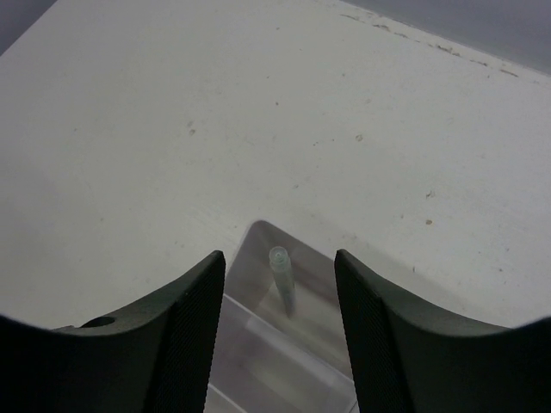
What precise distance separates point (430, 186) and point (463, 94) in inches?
4.49

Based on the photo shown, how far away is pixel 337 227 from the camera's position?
0.319 meters

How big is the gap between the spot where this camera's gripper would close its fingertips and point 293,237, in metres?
0.034

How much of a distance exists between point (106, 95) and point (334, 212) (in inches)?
12.05

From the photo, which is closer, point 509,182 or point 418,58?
point 509,182

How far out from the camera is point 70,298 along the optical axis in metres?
0.324

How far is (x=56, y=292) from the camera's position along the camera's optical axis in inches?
12.88

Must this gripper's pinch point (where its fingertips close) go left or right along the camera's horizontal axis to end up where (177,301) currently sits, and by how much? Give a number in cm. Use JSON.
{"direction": "left", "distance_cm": 2.6}

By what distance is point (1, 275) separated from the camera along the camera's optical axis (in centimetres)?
33.9

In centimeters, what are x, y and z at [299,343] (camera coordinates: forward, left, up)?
(28.6, -1.4, -11.2)

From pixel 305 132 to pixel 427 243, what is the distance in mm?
163

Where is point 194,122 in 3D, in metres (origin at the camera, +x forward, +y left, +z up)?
(0.376, 0.098, 0.099)

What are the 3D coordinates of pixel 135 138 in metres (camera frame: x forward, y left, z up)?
(0.377, 0.164, 0.081)

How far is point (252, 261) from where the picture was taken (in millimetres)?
209

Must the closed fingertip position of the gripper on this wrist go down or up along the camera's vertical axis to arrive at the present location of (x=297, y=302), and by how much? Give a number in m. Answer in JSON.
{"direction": "down", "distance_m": 0.062}

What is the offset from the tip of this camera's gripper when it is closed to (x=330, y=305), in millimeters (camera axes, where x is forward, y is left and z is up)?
(145, -43, -63)

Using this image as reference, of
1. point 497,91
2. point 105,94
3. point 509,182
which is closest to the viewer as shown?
point 509,182

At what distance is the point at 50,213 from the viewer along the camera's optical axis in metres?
0.357

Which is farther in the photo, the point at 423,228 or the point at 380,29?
the point at 380,29

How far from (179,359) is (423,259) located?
264 millimetres

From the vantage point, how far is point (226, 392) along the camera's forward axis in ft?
0.703

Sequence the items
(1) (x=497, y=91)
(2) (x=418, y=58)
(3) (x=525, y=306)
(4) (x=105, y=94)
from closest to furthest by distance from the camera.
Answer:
(3) (x=525, y=306) < (1) (x=497, y=91) < (2) (x=418, y=58) < (4) (x=105, y=94)

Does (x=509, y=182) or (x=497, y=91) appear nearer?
(x=509, y=182)

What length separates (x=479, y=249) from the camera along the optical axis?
300 mm

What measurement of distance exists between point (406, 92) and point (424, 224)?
14.7 cm

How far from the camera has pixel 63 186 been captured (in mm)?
367

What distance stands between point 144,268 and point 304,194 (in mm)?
171
